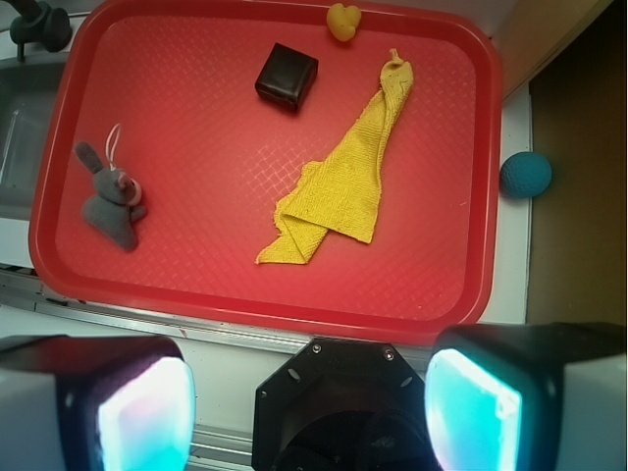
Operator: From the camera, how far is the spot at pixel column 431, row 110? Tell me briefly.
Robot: Roughly 30.4 centimeters.
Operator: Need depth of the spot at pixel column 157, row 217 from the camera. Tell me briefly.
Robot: Around 29.9 centimeters.
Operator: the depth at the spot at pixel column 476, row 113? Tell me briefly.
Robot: Looks like 30.2 centimeters.
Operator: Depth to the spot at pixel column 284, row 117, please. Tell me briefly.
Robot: Approximately 30.5 centimeters.
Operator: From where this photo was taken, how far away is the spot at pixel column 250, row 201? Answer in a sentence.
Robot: I'd say 29.9 centimeters.
